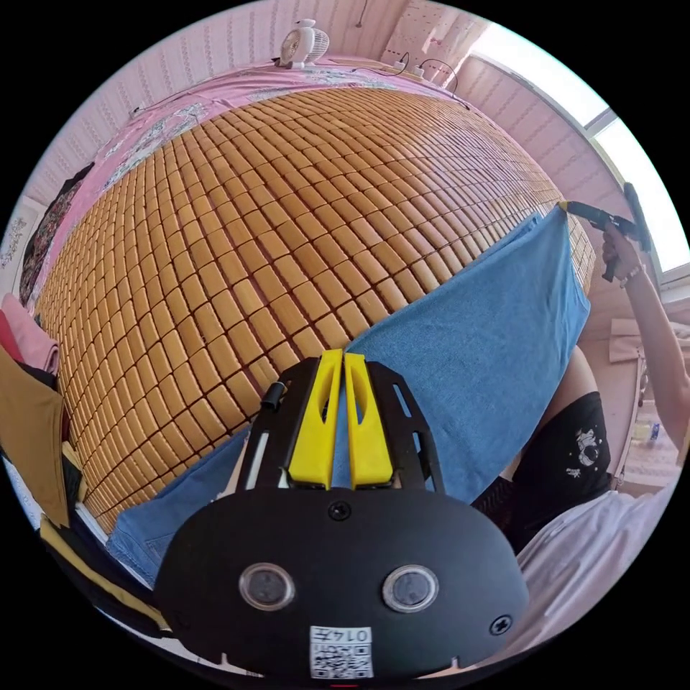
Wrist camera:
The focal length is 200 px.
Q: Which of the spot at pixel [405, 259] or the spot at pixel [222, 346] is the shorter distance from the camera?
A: the spot at pixel [222, 346]
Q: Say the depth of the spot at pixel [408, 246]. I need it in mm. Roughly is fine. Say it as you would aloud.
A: one hundred eighty-one millimetres
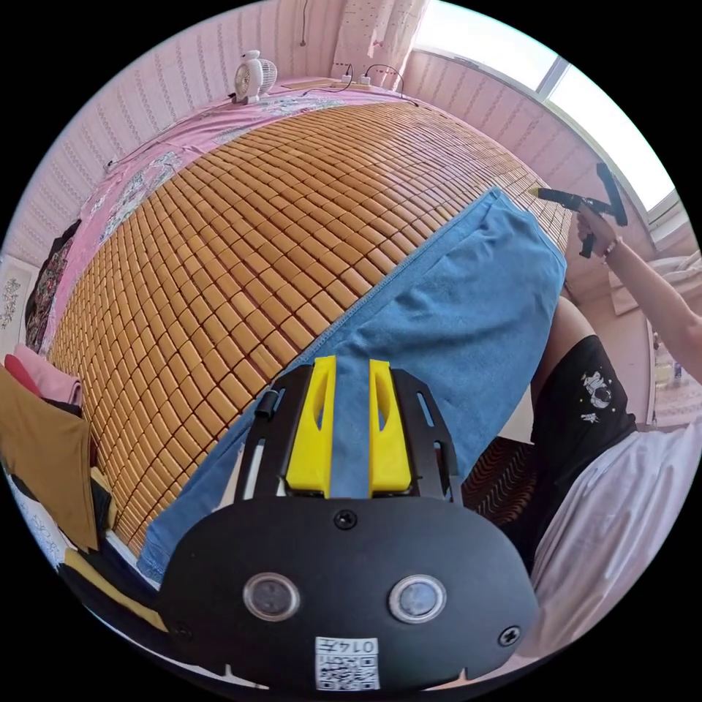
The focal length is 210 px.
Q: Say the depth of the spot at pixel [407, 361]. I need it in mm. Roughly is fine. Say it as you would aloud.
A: two hundred millimetres
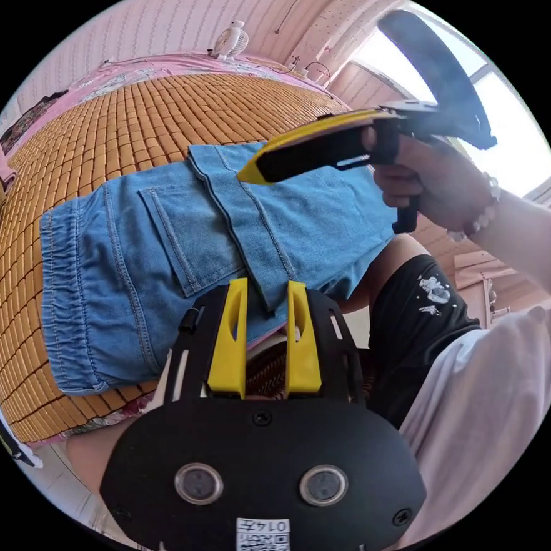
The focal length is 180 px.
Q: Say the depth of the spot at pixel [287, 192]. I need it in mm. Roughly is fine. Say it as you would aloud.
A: two hundred seventeen millimetres
